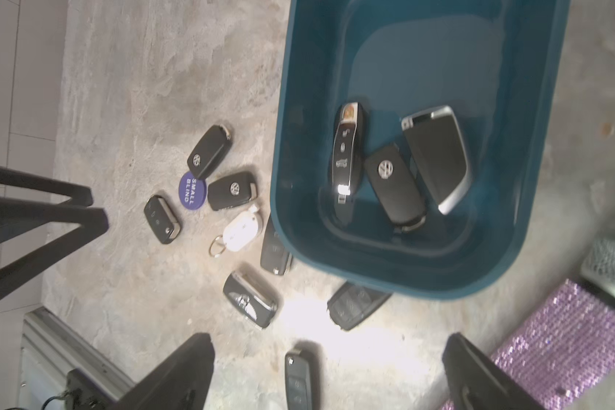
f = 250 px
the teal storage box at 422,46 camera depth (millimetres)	214
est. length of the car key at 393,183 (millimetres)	70
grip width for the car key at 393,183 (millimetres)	33
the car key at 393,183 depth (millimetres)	209
